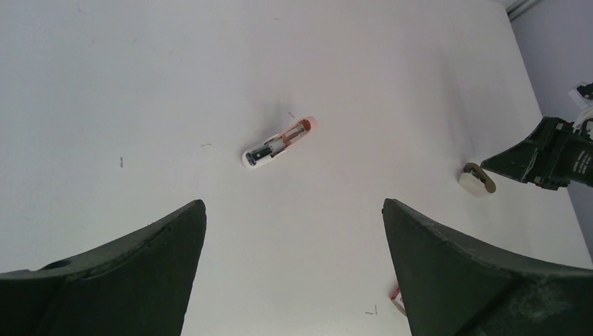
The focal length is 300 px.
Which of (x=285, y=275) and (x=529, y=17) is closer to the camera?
(x=285, y=275)

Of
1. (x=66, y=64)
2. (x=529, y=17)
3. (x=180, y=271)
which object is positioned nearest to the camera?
(x=180, y=271)

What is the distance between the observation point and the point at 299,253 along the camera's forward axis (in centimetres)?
40.5

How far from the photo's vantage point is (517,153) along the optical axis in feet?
1.50

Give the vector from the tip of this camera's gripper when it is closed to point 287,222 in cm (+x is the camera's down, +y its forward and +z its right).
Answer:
(5.4, 26.0, -1.4)

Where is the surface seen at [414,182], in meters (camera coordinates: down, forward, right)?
(0.020, 0.512, 0.196)

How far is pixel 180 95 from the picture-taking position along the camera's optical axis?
1.319 feet

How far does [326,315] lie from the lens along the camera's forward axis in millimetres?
396

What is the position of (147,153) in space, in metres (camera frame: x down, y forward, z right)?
(-0.021, 0.367, -0.186)

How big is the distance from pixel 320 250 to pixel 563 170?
14.25 inches

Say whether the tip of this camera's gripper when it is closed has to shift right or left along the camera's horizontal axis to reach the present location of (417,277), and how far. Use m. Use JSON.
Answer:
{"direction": "right", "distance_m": 0.044}

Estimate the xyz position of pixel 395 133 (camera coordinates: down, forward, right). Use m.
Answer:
(-0.065, 0.526, 0.168)

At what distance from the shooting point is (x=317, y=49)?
1.678 ft

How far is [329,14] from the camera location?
54.5cm

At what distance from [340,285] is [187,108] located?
0.32 metres

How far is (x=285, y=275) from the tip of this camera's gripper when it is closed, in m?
0.27

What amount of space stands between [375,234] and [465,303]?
39.1 centimetres

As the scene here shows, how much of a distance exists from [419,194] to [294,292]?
0.881 ft

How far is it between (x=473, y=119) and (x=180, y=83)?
0.56 meters

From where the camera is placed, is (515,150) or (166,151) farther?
(515,150)

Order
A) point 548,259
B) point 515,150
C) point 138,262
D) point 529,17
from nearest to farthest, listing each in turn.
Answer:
point 138,262 → point 515,150 → point 548,259 → point 529,17

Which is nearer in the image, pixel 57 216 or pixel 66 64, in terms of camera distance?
pixel 57 216

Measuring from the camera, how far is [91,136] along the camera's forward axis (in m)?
0.35

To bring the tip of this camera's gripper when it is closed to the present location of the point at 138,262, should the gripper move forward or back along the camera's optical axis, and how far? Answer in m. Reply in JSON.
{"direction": "back", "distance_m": 0.064}

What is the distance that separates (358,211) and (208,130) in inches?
9.66

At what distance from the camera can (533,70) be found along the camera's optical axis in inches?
30.51

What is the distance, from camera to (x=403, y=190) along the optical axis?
499 mm
